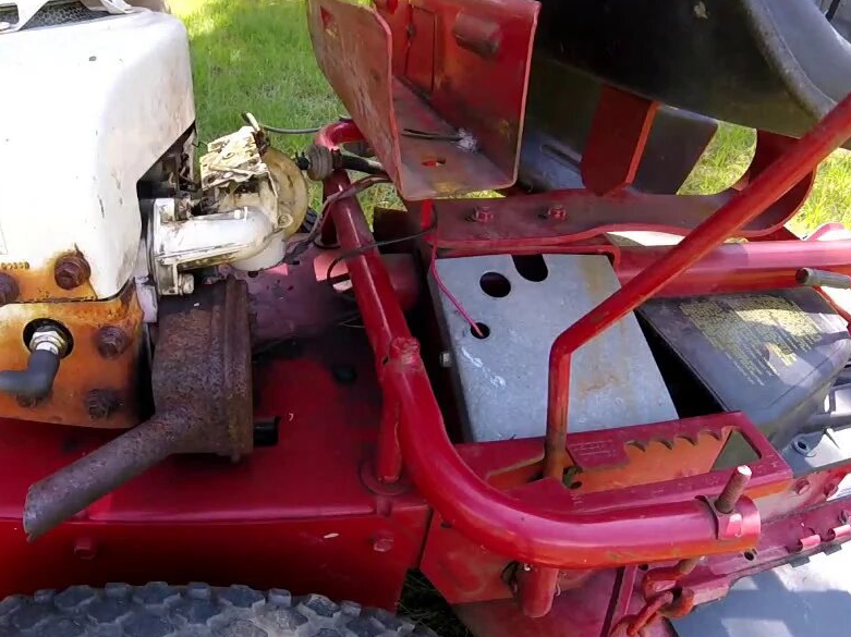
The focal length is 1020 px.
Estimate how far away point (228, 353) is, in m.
0.617
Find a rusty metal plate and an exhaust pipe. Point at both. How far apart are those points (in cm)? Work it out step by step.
Rusty metal plate: at (7, 348), depth ~ 60.7 cm
Exhaust pipe: at (181, 405), depth ~ 60.2 cm
Difference in the image plane ~ 10.9 cm
Depth difference = 60.7 - 60.2 = 0.5 cm
Distance = sqrt(difference in the image plane**2 + depth difference**2) = sqrt(10.9**2 + 0.5**2) = 10.9 cm
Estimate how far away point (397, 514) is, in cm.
63.6
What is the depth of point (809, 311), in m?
0.837
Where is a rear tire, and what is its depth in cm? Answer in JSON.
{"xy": [178, 624], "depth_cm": 57.8}
